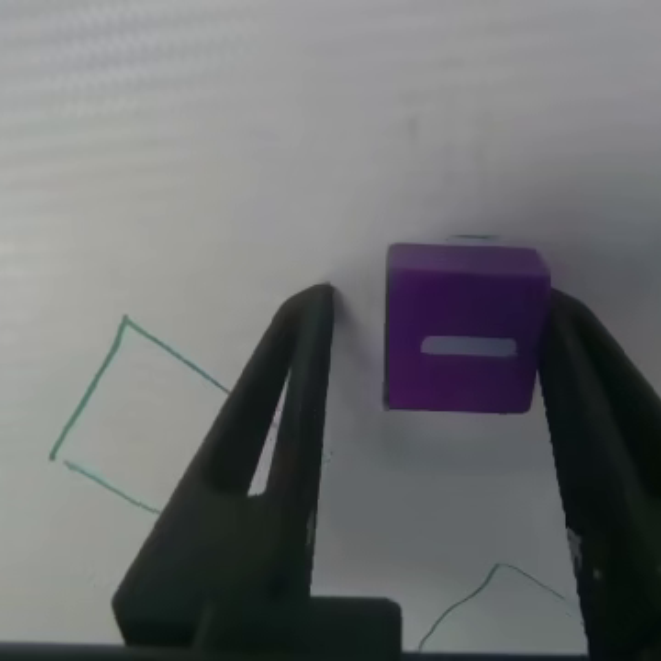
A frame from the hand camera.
- the purple block aperture needed: 1.3 inches
- the purple block observed depth: 4.8 inches
